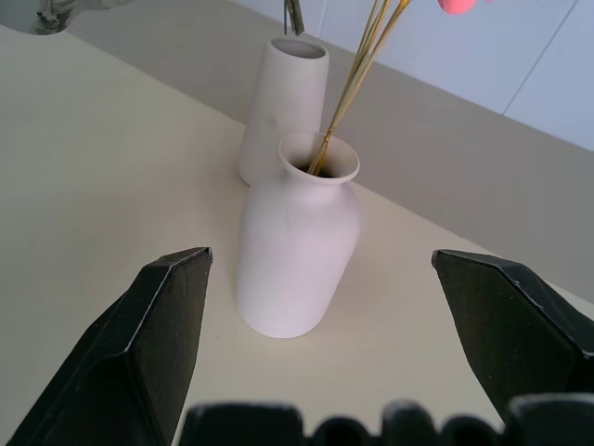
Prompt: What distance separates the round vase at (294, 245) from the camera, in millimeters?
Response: 220 mm

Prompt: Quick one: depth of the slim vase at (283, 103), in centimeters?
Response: 32.3 cm

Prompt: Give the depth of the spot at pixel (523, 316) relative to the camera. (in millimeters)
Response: 67 mm

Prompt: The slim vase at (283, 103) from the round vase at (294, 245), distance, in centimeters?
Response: 15.8 cm

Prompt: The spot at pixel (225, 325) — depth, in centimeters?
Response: 28.0 cm

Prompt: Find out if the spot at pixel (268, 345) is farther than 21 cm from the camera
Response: Yes

